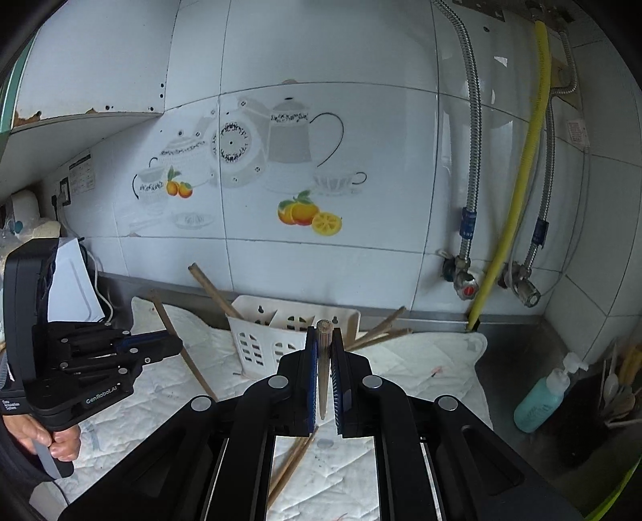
Q1. Depth reading at the surface at (462, 385)? In meters, please.
A1. approx. 0.375 m

Q2. Compute the depth of the surface at (163, 191) in camera coordinates. In meters, please.
A2. approx. 0.383 m

Q3. The surface at (390, 282) and the surface at (302, 89): which one is nearer to the camera?
A3. the surface at (302, 89)

Q4. Has the surface at (514, 152) got more than 0.1 m of space between it and the camera? Yes or no?
A4. yes

Q5. Estimate depth: the surface at (229, 76). In meters, please.
A5. approx. 0.278 m

Q6. Measure how far the surface at (462, 385) and the surface at (514, 152) are from each other. In meters, please.
A6. approx. 0.417 m

Q7. how far is it the surface at (302, 89) to the surface at (390, 282)
In meters, please.
A7. approx. 0.331 m

